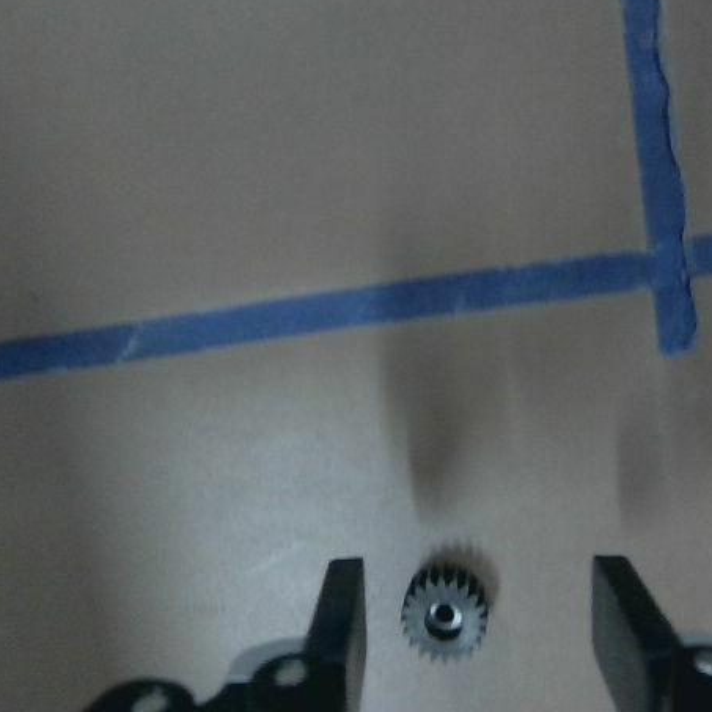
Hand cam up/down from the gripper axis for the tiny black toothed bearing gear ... down
